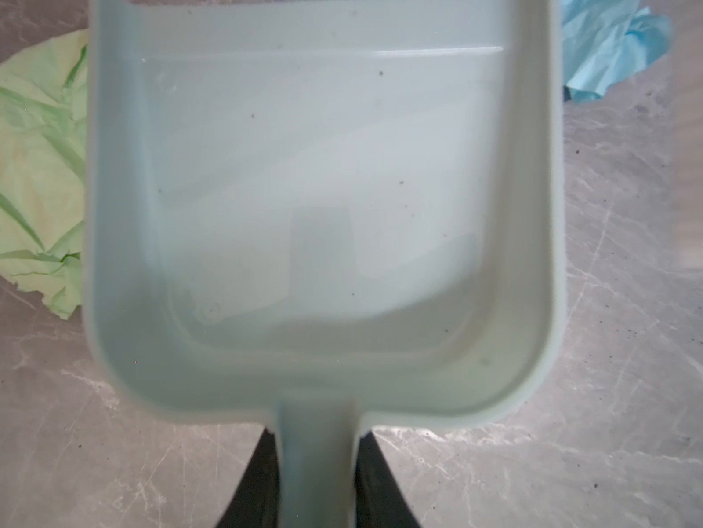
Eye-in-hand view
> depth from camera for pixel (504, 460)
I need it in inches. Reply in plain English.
The range from the camera to pixel (504, 460) is 7 inches.
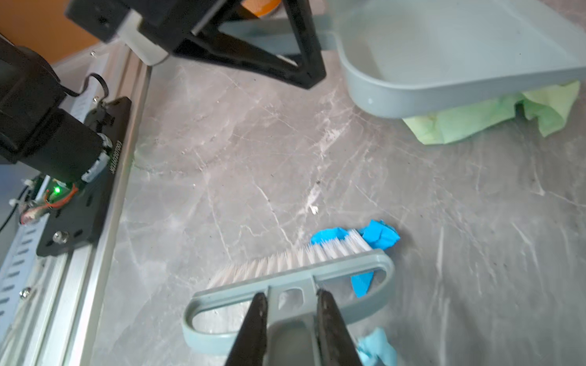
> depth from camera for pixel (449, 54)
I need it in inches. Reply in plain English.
The range from the camera to pixel (449, 54) is 5 inches.
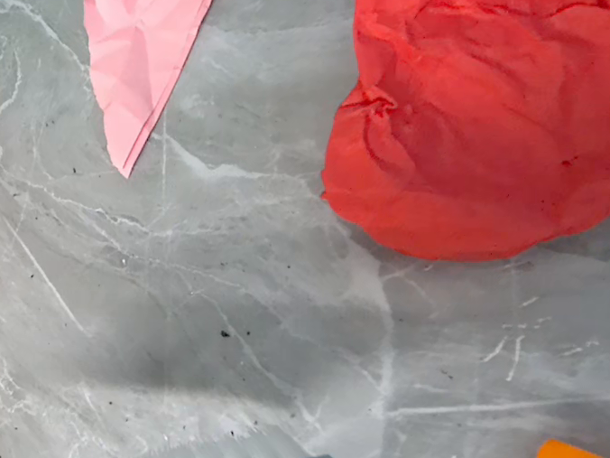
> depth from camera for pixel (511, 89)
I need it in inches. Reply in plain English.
The range from the camera to pixel (511, 89) is 8 inches.
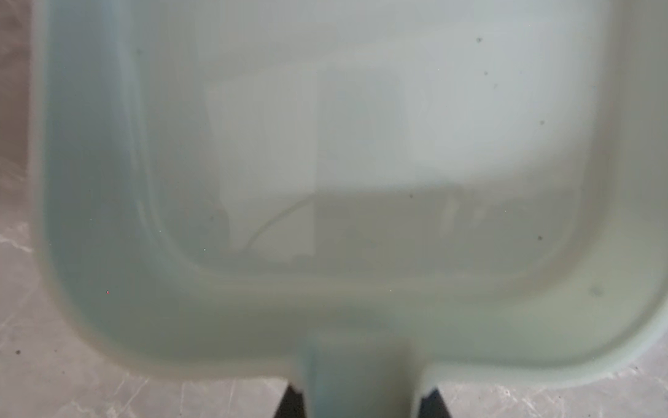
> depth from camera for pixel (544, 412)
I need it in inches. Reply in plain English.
The range from the camera to pixel (544, 412) is 8 inches.
